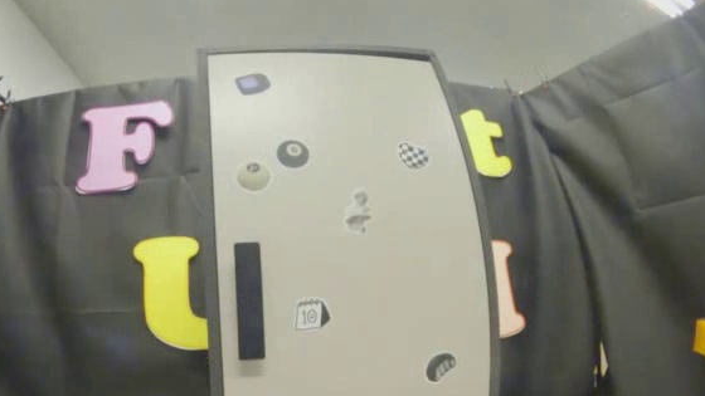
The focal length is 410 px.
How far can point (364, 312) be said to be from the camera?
49.2 centimetres

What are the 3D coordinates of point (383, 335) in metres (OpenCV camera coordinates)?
(0.047, 0.194, 0.490)

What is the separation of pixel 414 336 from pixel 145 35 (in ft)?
9.72

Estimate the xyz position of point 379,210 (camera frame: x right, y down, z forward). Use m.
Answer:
(0.037, 0.018, 0.539)

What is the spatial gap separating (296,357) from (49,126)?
3.917 feet

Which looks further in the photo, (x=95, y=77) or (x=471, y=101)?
(x=95, y=77)

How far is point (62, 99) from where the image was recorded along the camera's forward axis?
1.09 m

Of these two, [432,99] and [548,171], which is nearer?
[432,99]

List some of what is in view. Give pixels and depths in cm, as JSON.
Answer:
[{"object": "cabinet", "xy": [353, 304], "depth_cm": 49.1}]

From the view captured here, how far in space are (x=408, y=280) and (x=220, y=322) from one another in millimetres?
251

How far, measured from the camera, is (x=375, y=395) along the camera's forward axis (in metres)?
0.46

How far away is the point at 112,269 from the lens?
911mm

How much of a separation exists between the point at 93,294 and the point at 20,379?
371mm

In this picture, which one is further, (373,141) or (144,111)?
(144,111)

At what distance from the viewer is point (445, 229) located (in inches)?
22.11

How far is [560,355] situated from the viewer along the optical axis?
3.150 feet

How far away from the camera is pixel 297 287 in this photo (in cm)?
47.9

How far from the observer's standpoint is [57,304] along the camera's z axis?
2.708 ft
